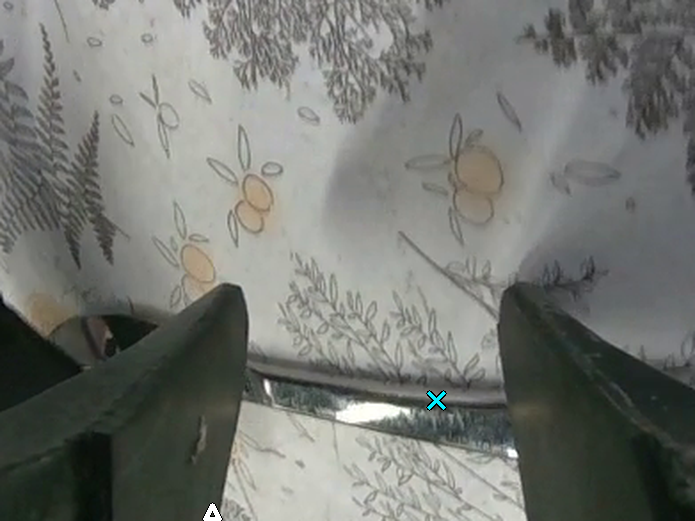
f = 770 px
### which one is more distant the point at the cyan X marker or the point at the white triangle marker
The point at the cyan X marker

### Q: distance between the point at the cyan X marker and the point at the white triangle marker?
6.9 cm

